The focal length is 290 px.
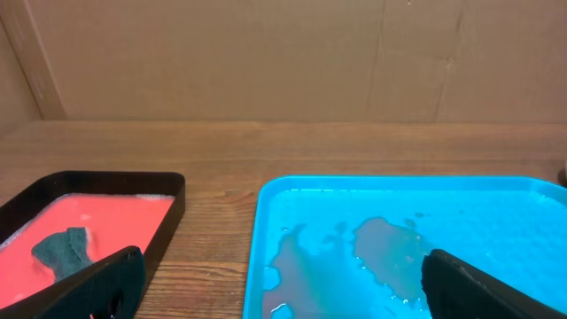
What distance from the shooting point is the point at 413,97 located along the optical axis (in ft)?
1.96

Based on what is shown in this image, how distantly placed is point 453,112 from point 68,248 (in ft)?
2.25

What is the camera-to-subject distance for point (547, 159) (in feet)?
1.58

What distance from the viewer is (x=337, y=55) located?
56.0 centimetres

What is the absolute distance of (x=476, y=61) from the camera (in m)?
0.56

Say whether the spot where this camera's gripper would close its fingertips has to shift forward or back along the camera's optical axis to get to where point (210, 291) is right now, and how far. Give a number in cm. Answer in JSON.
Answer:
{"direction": "forward", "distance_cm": 17.5}

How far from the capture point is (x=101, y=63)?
58.1 centimetres

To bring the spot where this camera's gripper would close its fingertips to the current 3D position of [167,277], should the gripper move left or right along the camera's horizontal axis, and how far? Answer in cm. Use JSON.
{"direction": "left", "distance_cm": 11.4}

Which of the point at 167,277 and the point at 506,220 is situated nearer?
the point at 167,277

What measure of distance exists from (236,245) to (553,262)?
1.085ft

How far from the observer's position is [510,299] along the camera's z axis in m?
0.06

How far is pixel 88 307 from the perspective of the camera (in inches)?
2.71

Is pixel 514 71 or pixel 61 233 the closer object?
pixel 61 233

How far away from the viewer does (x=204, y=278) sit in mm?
282

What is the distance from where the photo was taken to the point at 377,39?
544mm

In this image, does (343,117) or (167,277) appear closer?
(167,277)

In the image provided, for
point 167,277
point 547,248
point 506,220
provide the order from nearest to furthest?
point 167,277 < point 547,248 < point 506,220

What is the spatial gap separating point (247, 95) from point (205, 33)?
0.14m

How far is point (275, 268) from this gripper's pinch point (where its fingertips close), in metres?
0.21

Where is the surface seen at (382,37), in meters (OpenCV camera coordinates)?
(0.186, -0.232, 0.543)

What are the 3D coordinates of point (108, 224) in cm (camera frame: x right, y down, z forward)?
(-20.6, 7.6, 33.5)

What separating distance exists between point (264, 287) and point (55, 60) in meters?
0.64

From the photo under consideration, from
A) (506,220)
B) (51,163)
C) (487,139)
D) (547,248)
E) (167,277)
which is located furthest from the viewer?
(487,139)

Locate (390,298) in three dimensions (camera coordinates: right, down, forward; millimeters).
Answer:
(96, 125, 259)

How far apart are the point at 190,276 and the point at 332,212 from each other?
0.18 meters

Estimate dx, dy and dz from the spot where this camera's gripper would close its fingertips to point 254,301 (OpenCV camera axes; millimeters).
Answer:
(-25, 91, 157)

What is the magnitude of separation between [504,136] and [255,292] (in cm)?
56.6
